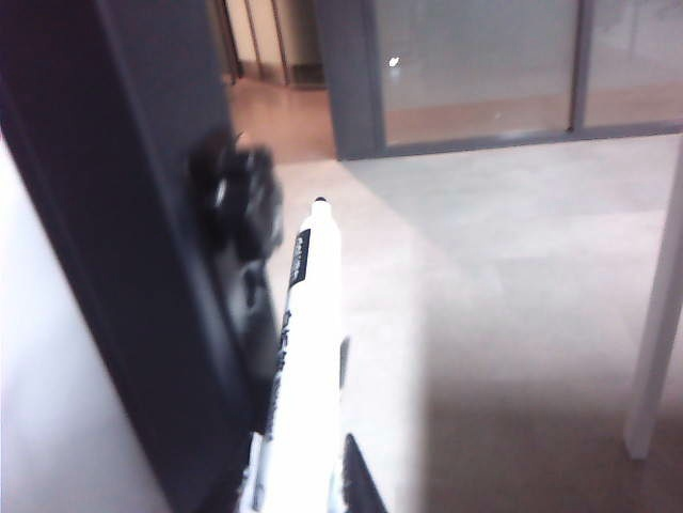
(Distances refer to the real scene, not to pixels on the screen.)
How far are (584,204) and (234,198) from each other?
2.121m

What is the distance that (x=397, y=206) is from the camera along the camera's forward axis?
214.6 cm

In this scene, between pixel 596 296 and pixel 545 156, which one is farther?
pixel 545 156

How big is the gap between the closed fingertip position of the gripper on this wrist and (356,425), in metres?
1.141

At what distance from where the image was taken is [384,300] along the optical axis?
1.558 meters

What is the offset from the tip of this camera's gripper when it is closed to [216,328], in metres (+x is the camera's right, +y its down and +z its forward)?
(-0.018, -0.022, 0.004)

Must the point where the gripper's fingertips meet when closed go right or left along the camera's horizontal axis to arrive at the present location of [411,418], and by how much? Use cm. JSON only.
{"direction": "right", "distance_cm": 16.2}

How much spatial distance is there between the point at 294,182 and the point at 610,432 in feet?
5.961

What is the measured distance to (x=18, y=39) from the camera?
7.6 centimetres

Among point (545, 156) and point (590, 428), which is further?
point (545, 156)

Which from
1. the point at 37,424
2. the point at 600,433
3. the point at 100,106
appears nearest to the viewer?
the point at 100,106

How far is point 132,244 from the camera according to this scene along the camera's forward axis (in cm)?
9.2

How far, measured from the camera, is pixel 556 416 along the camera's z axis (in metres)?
1.127

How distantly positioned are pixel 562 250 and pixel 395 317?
0.675 m

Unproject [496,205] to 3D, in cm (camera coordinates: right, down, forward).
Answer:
(62.5, -20.6, 203.7)

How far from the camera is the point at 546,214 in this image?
1928mm

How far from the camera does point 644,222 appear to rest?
1.804m

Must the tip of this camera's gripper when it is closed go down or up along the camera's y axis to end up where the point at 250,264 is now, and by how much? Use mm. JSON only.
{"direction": "up", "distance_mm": 35}

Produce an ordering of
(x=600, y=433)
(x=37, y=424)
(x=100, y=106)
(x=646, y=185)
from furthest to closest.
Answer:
(x=646, y=185)
(x=600, y=433)
(x=37, y=424)
(x=100, y=106)

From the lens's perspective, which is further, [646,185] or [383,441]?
[646,185]

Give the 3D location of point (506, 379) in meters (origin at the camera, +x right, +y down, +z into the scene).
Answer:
(0.402, 0.316, 1.233)

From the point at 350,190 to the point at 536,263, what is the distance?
3.247ft

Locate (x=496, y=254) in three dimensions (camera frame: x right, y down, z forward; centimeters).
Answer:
(52.8, 0.0, 172.1)

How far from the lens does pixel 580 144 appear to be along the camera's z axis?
8.266 feet

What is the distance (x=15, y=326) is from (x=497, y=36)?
2.513m

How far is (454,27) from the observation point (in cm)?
225.3

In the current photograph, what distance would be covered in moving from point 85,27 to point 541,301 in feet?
5.071
